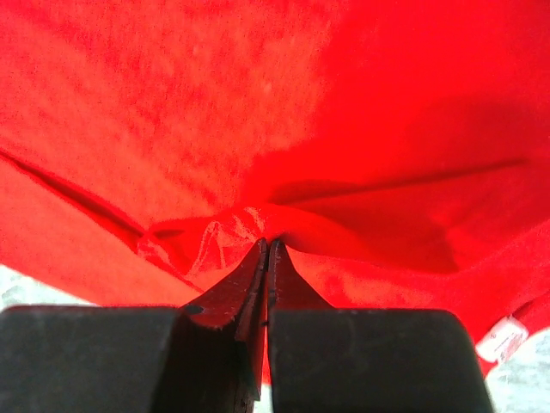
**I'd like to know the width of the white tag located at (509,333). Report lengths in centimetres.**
1.8 centimetres

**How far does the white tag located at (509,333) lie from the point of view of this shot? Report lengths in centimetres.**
18.6 centimetres

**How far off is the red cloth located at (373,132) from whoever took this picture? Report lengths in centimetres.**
15.9 centimetres

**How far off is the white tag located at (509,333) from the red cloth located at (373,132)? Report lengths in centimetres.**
13.8 centimetres

